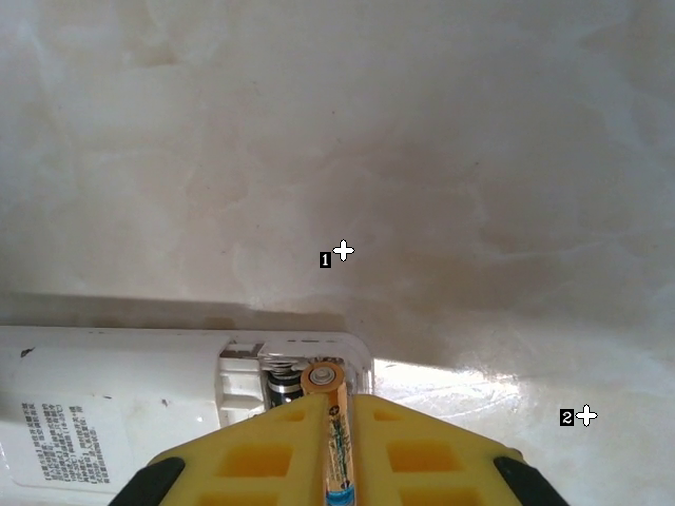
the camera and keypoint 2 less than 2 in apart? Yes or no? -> No
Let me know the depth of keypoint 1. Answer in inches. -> Approx. 4.0 in
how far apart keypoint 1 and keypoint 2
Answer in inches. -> Approx. 2.9 in
